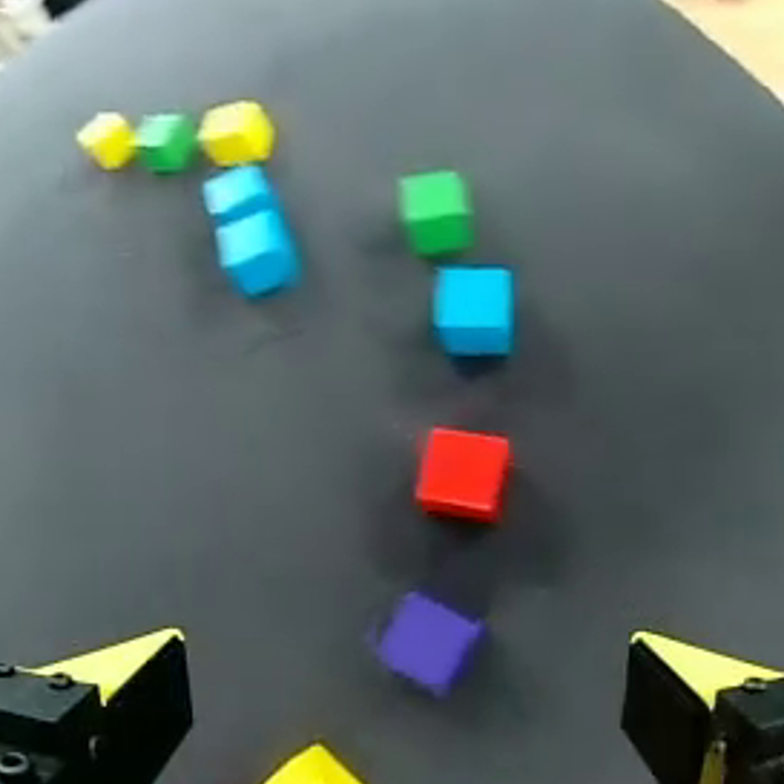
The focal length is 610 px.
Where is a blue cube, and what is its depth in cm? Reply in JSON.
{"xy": [475, 320], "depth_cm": 26.0}
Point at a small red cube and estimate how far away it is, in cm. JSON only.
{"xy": [463, 463], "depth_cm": 23.9}
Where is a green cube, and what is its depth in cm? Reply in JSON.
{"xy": [437, 205], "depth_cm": 28.6}
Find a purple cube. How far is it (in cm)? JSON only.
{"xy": [429, 638], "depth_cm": 21.7}
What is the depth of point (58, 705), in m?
0.065
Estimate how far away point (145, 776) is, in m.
0.082
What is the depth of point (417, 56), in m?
0.380
